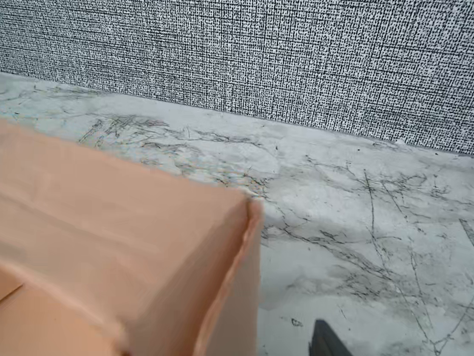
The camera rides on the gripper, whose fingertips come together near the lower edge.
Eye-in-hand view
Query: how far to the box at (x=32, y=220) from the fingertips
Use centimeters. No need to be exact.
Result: The distance separating the box at (x=32, y=220) from the fingertips is 7 cm.
